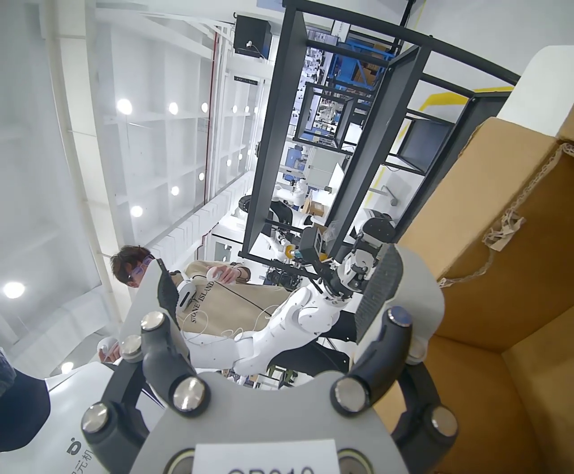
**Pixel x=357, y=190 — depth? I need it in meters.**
0.668 m

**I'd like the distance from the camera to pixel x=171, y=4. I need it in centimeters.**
257.9 cm

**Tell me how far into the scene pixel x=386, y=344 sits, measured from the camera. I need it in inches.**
2.6 in

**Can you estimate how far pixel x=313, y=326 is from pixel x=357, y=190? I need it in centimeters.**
42.3 cm

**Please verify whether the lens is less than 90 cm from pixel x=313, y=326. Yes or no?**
Yes

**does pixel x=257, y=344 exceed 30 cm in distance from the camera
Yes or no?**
Yes

